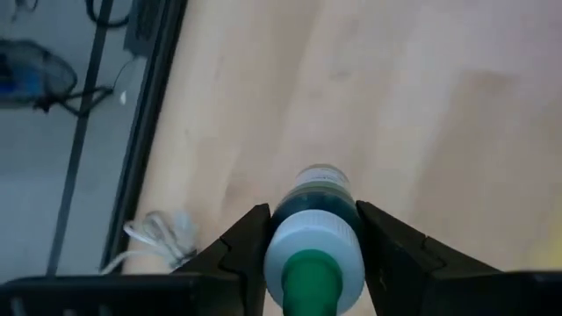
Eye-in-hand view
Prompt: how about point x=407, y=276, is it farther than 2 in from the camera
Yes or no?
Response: yes

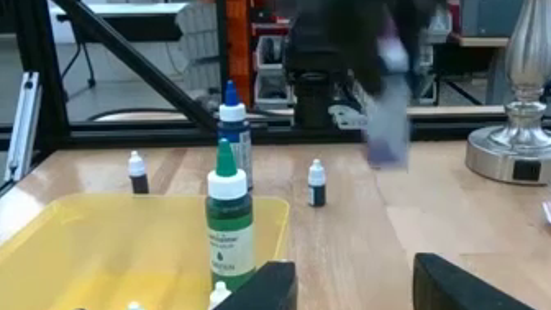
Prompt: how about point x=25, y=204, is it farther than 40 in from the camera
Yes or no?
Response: no

